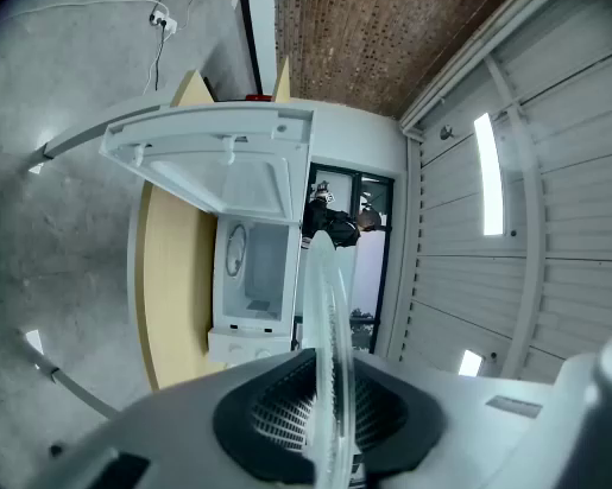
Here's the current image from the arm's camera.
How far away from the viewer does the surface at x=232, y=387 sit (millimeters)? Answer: 58 millimeters.
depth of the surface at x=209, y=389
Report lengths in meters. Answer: 0.054 meters.
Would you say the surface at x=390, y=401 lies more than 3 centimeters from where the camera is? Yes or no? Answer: Yes.
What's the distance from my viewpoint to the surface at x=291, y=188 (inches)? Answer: 10.0 inches.
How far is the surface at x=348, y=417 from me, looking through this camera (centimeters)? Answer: 7.1 centimeters.
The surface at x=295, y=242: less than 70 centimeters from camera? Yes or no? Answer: Yes.
